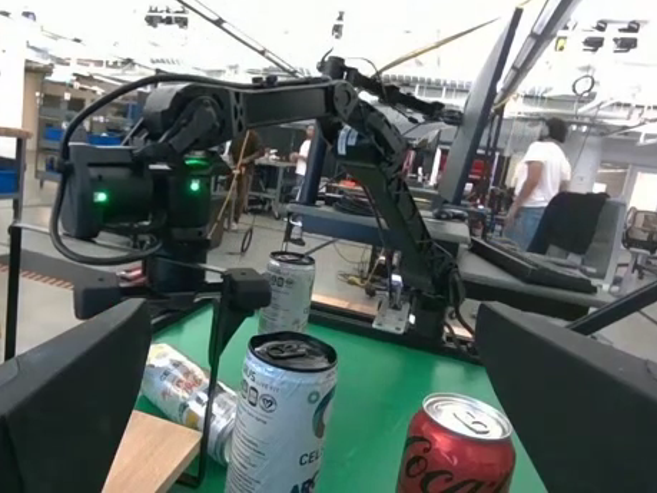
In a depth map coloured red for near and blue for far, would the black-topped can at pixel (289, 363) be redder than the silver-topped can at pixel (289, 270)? yes
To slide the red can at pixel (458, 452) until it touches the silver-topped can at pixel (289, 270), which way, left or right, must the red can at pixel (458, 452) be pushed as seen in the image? left
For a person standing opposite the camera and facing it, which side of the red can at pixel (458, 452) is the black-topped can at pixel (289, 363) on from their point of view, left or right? right
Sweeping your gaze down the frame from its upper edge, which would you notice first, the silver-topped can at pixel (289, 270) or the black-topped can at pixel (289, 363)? the silver-topped can
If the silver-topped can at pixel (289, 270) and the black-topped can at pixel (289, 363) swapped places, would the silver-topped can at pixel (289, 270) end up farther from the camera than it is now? no
